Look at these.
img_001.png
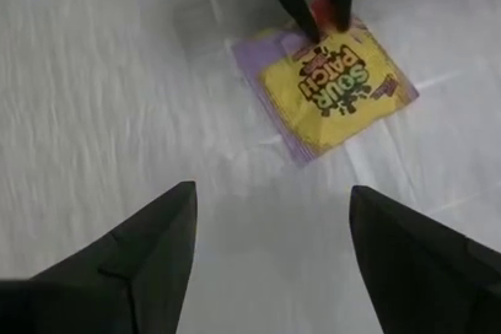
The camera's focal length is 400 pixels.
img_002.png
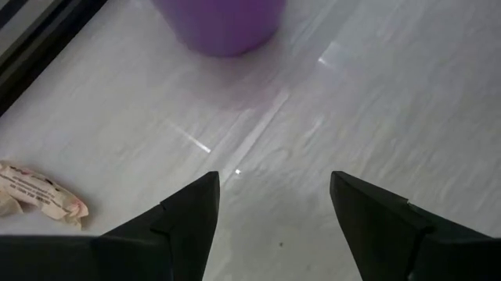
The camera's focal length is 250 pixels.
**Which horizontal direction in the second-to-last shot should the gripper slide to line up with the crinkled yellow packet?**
Right.

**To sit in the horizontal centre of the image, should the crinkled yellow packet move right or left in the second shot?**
Right.

